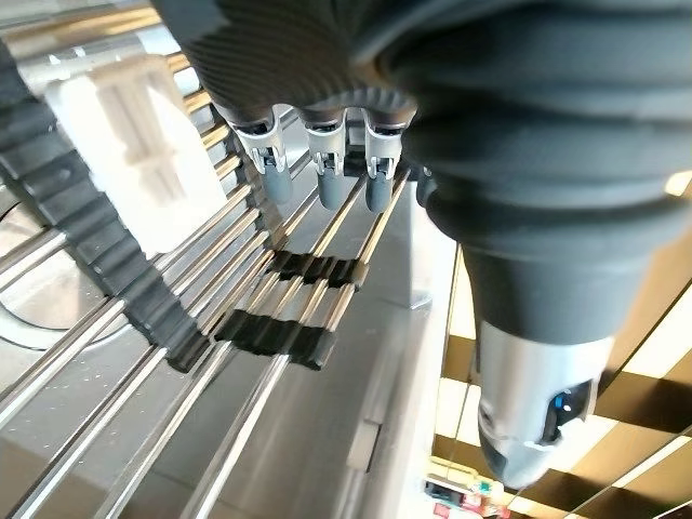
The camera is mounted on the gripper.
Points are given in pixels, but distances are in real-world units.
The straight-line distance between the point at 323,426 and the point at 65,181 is 337 mm.
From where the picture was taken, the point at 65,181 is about 106 mm away.
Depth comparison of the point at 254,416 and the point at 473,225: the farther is the point at 254,416.
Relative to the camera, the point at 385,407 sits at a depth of 386 mm.
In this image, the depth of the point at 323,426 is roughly 376 mm.
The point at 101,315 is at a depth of 123 mm.
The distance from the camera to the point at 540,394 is 74 mm.
